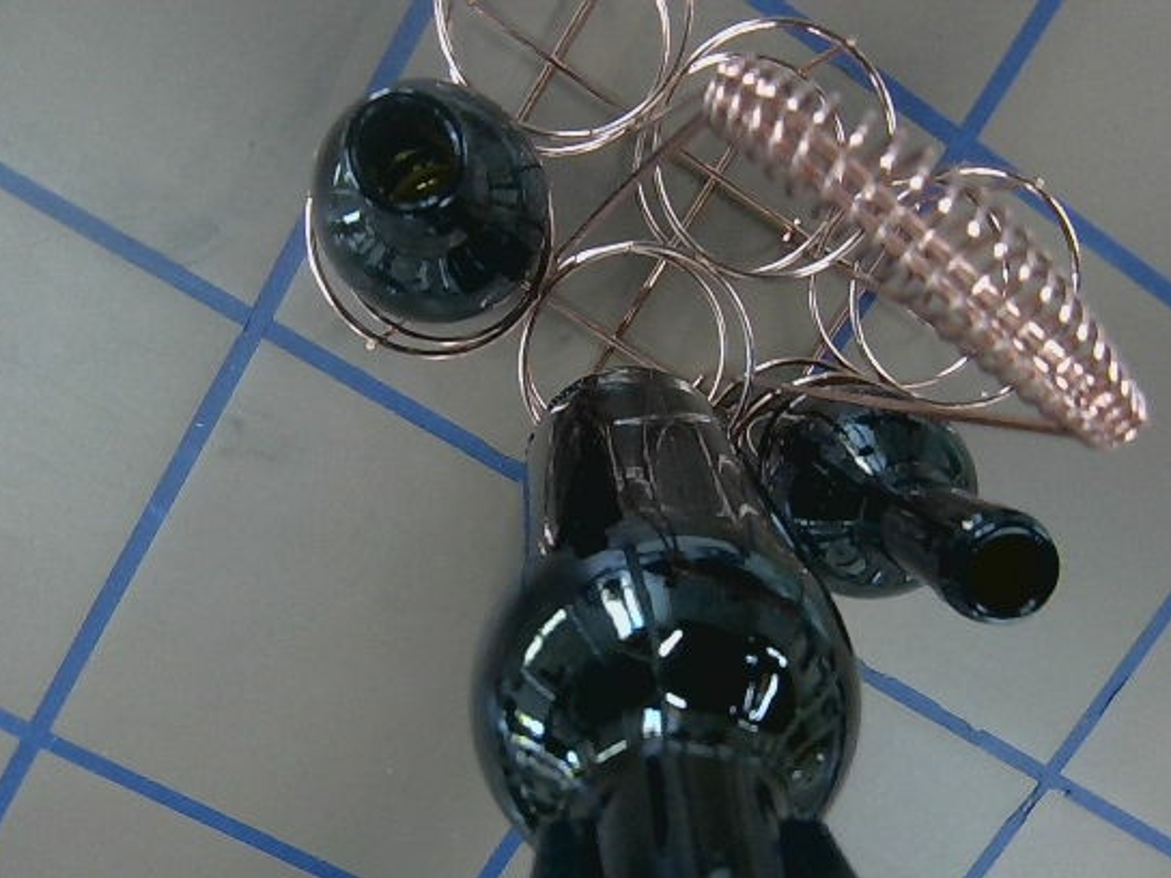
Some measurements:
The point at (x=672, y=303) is 0.0 cm above the work surface.
